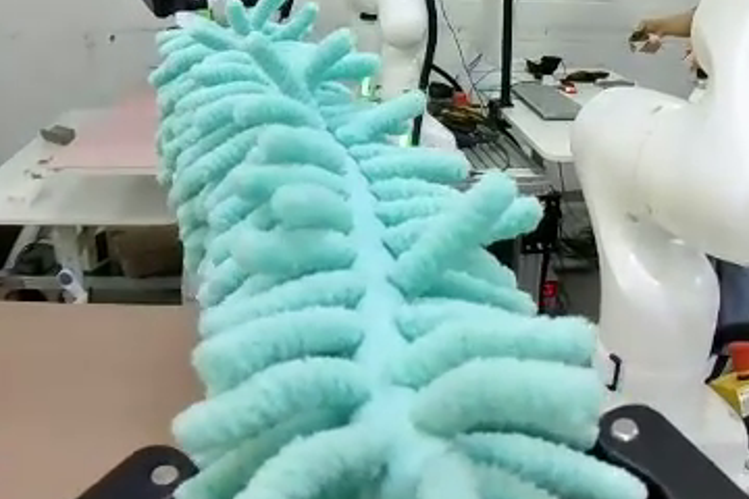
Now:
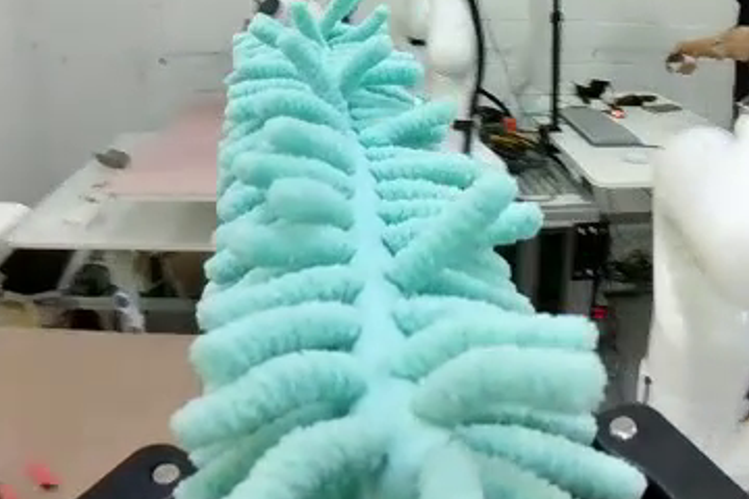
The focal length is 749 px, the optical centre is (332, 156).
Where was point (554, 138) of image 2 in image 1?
[505, 113]
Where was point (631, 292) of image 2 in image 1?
[582, 268]
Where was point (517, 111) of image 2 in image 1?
[468, 87]
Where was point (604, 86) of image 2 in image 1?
[556, 62]
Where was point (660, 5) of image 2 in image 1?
out of view
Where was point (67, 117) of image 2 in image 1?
[16, 94]
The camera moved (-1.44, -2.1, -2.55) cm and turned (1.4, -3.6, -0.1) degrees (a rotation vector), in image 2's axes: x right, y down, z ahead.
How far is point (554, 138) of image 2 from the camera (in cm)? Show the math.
In image 1: (505, 113)
Lens distortion: small
With the camera's turn undone = (505, 113) rotated by (-1.4, 3.6, 0.1) degrees = (555, 131)
Parallax in y = 131 − 138 = -7 px, too small to triangulate
Estimated depth ≈ 202.7 cm
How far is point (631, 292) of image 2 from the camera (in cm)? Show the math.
In image 1: (582, 268)
Lens distortion: too large to triangulate
Estimated depth ≈ 263.7 cm
